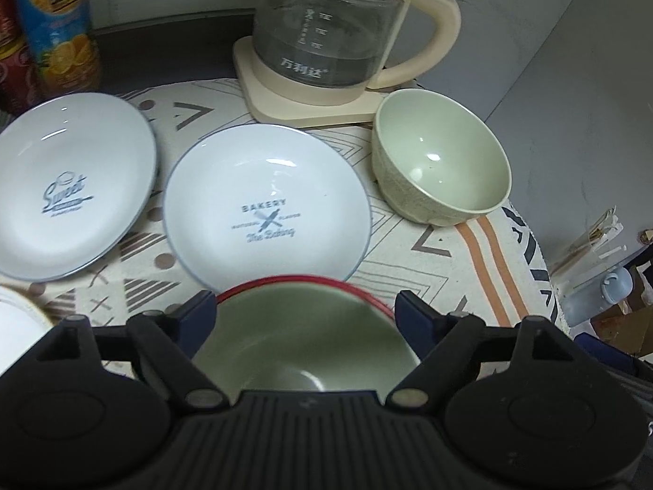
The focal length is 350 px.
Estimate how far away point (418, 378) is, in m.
0.067
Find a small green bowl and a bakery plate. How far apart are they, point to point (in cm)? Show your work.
Small green bowl: pixel (443, 167), depth: about 38.6 cm
Bakery plate: pixel (266, 207), depth: about 32.3 cm
Offset in the image plane: about 20.1 cm
Depth offset = 38.6 - 32.3 = 6.3 cm
Distance = sqrt(offset in the image plane^2 + depth offset^2) = sqrt(20.1^2 + 6.3^2) = 21.1 cm
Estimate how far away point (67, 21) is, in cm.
25.0
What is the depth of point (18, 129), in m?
0.265
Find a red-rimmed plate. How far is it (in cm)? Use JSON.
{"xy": [292, 281], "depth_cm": 20.5}
